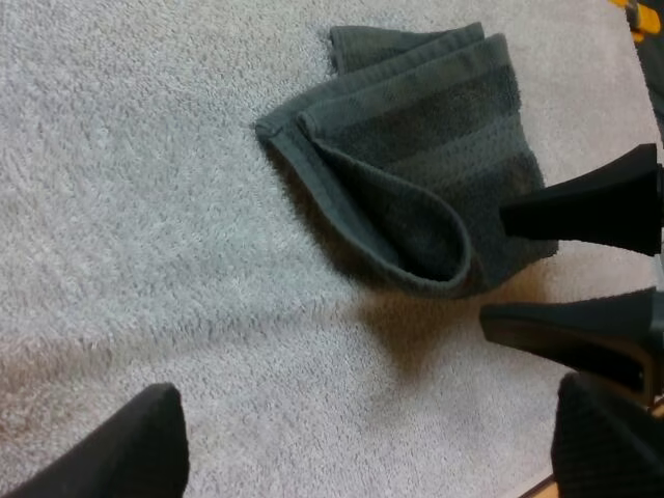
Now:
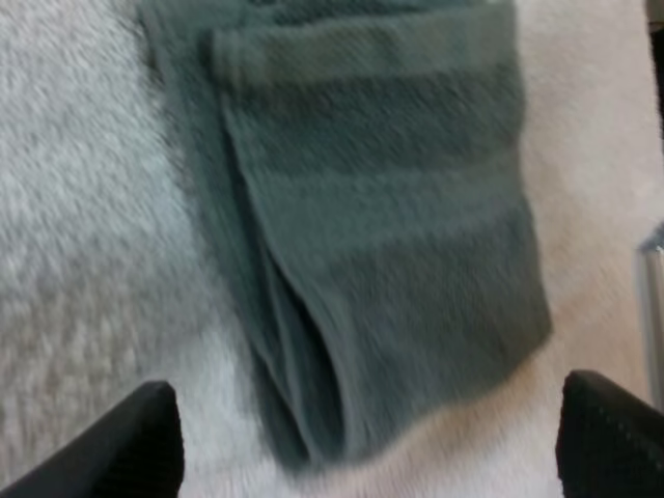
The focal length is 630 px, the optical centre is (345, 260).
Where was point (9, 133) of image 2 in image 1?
[265, 65]
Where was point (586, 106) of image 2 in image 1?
[575, 125]
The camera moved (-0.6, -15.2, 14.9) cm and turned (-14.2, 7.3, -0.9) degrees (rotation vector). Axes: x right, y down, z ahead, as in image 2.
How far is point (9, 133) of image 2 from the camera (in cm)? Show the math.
Match in image 1: (265, 65)
Lens distortion: small
Without the rotation = (265, 65) rotated by (14.2, -7.3, 0.9) degrees = (171, -135)
Disparity in y = -135 - 133 = -268 px
Pixels from centre = -135 - 260 = -395 px
Depth = (focal length × move down - pixels from centre × move ahead) / disparity = (630 × (-15.2) - (-395) × 14.9) / (-268) = (-9576 - (-5885.5)) / (-268) = -3690.5 / (-268) = 13.8 cm
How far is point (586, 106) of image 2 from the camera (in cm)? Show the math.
Match in image 1: (575, 125)
Lens distortion: small
Without the rotation = (575, 125) rotated by (14.2, -7.3, 0.9) degrees = (506, -39)
Disparity in y = -39 - 106 = -145 px
Pixels from centre = -39 - 260 = -299 px
Depth = (focal length × move down - pixels from centre × move ahead) / disparity = (630 × (-15.2) - (-299) × 14.9) / (-145) = (-9576 - (-4455.1)) / (-145) = -5120.9 / (-145) = 35.3 cm
